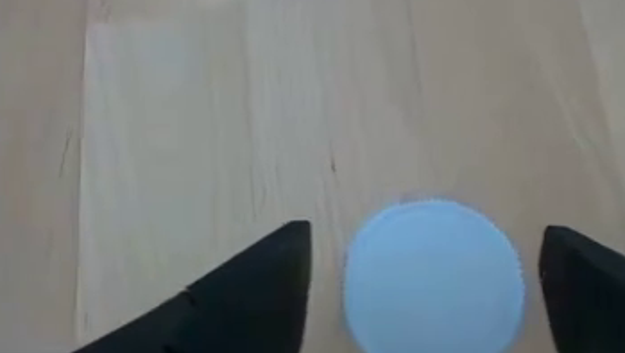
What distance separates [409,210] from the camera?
84 millimetres

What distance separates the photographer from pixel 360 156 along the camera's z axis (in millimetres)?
153

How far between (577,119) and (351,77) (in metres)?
0.061

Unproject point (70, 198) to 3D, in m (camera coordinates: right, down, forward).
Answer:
(-0.064, 0.006, 0.164)

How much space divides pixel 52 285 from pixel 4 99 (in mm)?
57

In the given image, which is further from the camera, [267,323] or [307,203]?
[307,203]

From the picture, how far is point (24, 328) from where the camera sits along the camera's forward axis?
15.8 cm

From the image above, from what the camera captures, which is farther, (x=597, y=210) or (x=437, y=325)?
(x=597, y=210)

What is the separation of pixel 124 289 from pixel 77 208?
2.6 centimetres

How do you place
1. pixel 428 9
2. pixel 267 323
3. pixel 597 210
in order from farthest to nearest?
pixel 428 9, pixel 597 210, pixel 267 323

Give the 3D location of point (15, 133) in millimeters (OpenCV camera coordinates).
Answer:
(-83, -12, 172)

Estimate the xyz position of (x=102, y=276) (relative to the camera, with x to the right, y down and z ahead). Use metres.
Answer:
(-0.053, 0.026, 0.157)

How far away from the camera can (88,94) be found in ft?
0.560

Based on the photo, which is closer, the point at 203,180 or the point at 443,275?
the point at 443,275

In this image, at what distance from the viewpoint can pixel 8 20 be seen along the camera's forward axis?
0.181m

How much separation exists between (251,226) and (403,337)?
79mm

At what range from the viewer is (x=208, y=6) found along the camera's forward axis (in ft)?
0.560

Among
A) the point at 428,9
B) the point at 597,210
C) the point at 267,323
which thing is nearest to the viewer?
the point at 267,323

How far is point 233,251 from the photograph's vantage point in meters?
0.153

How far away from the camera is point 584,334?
3.36 inches

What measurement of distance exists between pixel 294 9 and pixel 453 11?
1.79 inches

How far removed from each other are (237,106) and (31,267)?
0.224ft

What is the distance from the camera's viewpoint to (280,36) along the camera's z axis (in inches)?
6.48
